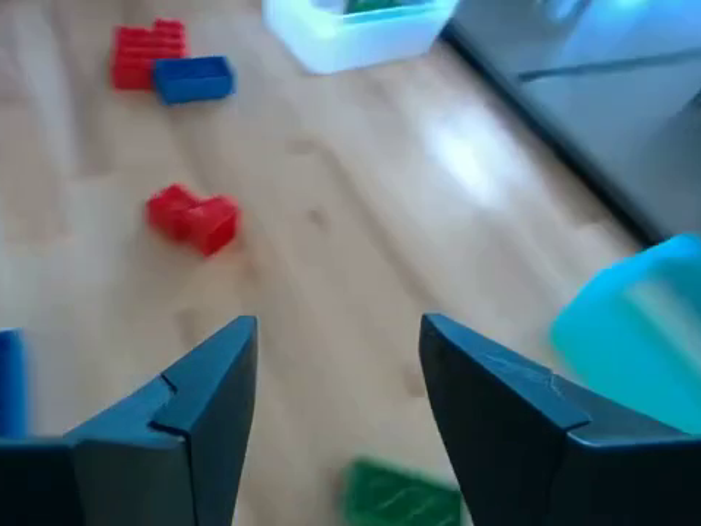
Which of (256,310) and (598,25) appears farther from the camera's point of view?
(598,25)

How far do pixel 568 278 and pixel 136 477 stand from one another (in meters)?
0.415

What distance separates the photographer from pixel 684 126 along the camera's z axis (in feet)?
7.785

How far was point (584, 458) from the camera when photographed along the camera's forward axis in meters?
0.061

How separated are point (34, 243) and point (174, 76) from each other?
182 millimetres

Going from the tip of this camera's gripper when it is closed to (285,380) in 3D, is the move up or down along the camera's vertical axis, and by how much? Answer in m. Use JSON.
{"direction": "down", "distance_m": 0.054}

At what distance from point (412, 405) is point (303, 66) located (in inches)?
13.52

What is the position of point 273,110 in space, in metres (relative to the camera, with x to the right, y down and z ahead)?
(-0.070, -0.138, 0.423)

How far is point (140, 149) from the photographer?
356 millimetres

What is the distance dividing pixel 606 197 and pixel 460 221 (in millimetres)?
162

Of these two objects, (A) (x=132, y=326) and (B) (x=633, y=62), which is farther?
(B) (x=633, y=62)

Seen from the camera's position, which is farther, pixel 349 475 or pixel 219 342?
pixel 349 475

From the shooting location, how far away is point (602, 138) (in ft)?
7.012

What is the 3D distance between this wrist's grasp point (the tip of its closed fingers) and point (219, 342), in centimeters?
3.3

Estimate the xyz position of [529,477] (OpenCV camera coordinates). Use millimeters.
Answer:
(26, 32, 73)

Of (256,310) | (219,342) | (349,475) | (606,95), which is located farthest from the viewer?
(606,95)

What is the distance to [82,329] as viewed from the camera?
268mm

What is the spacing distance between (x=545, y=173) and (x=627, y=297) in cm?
14.1

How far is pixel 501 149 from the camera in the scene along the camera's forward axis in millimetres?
482

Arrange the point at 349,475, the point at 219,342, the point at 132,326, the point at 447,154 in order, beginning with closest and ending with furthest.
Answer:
the point at 219,342 < the point at 349,475 < the point at 132,326 < the point at 447,154

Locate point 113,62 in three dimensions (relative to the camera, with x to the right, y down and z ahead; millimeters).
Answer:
(-198, -168, 376)

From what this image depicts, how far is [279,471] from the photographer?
0.258 metres

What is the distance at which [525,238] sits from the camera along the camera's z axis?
419mm

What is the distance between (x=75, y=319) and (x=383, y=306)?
20.0 centimetres

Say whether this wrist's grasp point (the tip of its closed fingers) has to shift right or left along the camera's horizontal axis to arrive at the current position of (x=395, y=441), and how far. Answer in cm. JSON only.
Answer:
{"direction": "right", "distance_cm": 2.6}

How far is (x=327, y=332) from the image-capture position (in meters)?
0.315

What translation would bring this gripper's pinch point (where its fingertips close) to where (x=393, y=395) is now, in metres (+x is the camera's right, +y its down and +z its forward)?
(0.027, 0.065, 0.194)
